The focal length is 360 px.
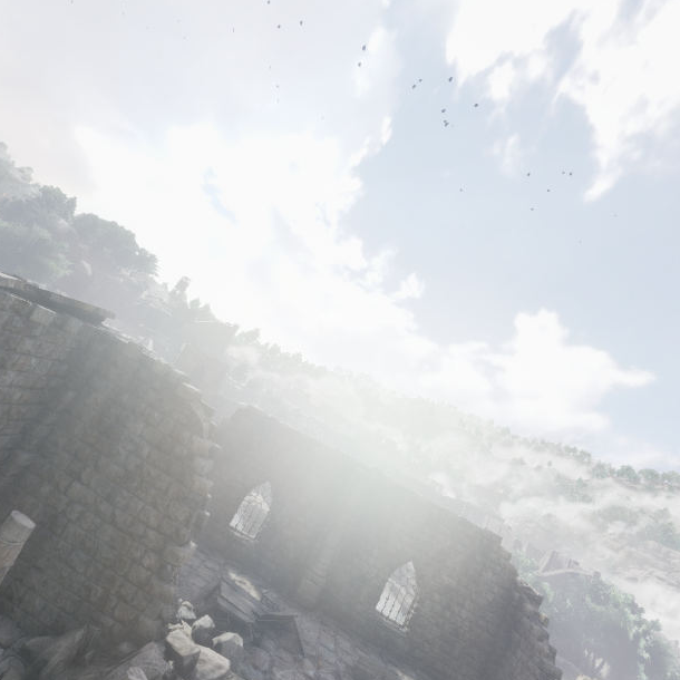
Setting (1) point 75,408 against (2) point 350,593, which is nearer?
(1) point 75,408

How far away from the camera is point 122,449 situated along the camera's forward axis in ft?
32.5

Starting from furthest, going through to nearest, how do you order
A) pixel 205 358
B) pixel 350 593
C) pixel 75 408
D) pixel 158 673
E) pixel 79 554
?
pixel 205 358 > pixel 350 593 > pixel 75 408 > pixel 79 554 > pixel 158 673

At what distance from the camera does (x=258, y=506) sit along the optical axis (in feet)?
120

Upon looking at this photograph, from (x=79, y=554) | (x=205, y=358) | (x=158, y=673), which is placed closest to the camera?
(x=158, y=673)

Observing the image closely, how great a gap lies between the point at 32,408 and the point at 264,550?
12.9m

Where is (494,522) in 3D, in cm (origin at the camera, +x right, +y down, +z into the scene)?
(3442, 4073, 7983)

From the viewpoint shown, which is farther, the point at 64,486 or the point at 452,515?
the point at 452,515

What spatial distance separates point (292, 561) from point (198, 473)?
11.1 meters

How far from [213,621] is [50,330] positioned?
10469mm

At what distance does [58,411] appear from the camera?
993 centimetres

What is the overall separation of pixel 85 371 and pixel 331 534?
1338 cm

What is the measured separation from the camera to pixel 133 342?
10.7 metres

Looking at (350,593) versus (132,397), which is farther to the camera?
(350,593)

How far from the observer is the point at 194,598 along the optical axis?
43.7 ft

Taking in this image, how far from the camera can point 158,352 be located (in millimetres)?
68305

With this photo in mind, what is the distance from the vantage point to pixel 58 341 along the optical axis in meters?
9.28

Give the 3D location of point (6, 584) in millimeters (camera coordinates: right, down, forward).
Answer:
(-8250, 6053, 8932)

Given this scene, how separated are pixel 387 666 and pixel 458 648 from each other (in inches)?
152

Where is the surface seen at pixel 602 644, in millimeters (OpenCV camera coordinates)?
(34624, 40271, 47320)

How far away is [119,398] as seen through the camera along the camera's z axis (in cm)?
1029

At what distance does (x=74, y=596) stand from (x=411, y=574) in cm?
4824

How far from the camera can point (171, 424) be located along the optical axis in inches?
398
